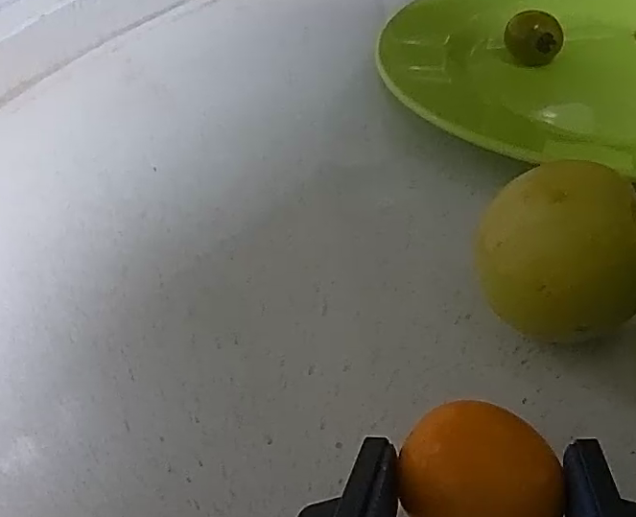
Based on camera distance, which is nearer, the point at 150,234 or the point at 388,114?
the point at 150,234

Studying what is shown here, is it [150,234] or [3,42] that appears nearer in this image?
[150,234]

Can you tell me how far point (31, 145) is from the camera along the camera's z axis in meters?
0.314

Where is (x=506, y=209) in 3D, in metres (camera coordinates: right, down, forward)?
(0.047, -0.013, 0.143)

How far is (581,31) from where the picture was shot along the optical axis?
0.289m

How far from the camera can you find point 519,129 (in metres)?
0.213

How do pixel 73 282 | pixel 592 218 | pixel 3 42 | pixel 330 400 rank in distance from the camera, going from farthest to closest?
pixel 3 42 > pixel 73 282 > pixel 330 400 > pixel 592 218

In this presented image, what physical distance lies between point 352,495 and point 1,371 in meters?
0.159

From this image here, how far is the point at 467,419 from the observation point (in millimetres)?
108

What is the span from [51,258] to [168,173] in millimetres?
64

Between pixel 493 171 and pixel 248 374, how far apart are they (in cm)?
11.9

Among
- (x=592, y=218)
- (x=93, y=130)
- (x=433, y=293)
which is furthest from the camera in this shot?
(x=93, y=130)

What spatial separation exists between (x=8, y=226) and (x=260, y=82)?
0.147 meters

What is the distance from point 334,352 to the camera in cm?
17.1

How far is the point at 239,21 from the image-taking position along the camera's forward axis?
1.252ft

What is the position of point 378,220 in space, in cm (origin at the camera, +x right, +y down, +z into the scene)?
(2.1, -1.4, 20.9)

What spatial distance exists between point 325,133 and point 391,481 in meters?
0.178

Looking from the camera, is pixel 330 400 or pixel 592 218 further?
pixel 330 400

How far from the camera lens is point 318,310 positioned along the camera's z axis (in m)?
0.184

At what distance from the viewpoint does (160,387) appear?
174mm

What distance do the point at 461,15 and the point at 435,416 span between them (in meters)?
0.255

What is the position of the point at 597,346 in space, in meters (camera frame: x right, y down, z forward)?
(0.079, 0.025, 0.153)

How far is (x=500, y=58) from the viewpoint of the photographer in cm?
27.2
